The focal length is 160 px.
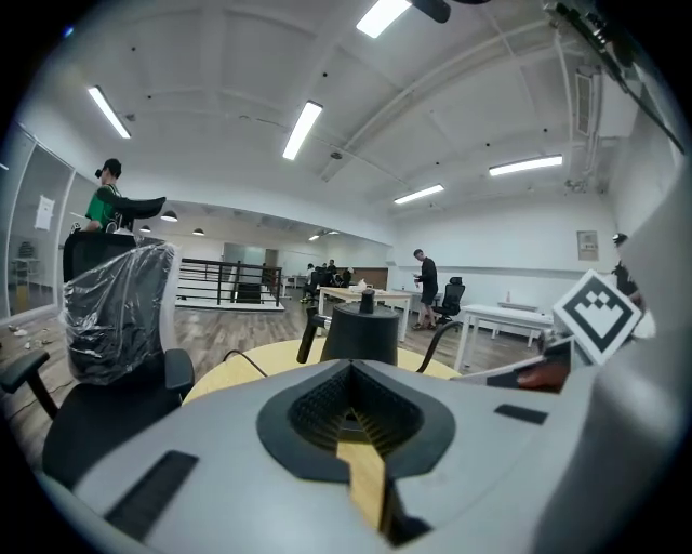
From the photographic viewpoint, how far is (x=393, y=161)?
299.7cm

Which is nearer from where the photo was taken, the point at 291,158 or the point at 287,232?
the point at 291,158

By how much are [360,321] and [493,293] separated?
4.467 meters

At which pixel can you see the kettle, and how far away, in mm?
[361, 332], 208 mm

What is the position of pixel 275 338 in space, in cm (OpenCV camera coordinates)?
(-99.2, 83.4, 206.5)

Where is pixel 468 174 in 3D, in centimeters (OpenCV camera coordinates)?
(257.7, -219.0, 266.1)

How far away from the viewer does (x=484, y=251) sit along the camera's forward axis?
3.226 meters

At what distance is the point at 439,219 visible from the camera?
4.125 m

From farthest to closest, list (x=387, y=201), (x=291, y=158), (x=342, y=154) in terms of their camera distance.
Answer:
(x=387, y=201), (x=342, y=154), (x=291, y=158)

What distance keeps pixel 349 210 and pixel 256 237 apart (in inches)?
126.74

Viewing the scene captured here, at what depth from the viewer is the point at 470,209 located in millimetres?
3437

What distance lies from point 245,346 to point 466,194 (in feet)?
17.324

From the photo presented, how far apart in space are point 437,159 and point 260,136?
11.784 feet

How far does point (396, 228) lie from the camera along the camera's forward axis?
533.4 cm

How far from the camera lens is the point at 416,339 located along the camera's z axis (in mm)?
2647

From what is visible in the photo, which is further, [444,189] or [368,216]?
[368,216]

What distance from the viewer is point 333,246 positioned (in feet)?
19.112

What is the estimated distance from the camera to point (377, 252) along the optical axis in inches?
239.71
